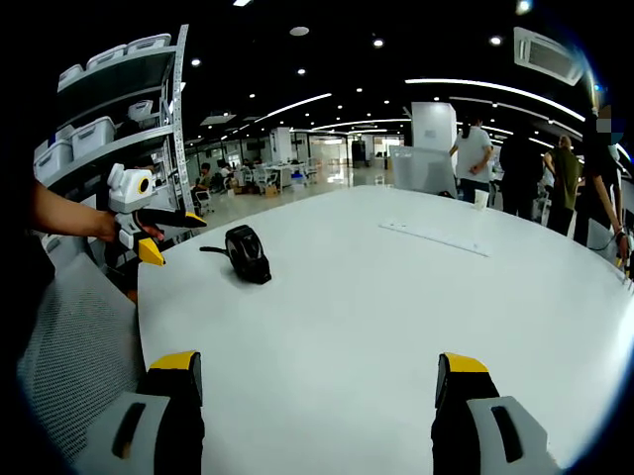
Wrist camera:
Question: Camera-to-point at (x=167, y=306) range, in centimeters? Just the number.
Answer: 28.1

Question: In terms of distance to the camera, which is greater: the point at (x=375, y=193) or the point at (x=375, y=316)?
Answer: point at (x=375, y=193)

Question: How do the point at (x=447, y=139) and the point at (x=151, y=190) compare, which is closer to the camera?
Answer: point at (x=151, y=190)

Question: Tell me the distance from the viewpoint to the point at (x=411, y=134). Answer in centimeters. Just the number.
Answer: 446.4

Question: How far is the point at (x=447, y=139) located from the point at (x=167, y=306), in centimeters? Just the number.
Answer: 550.2

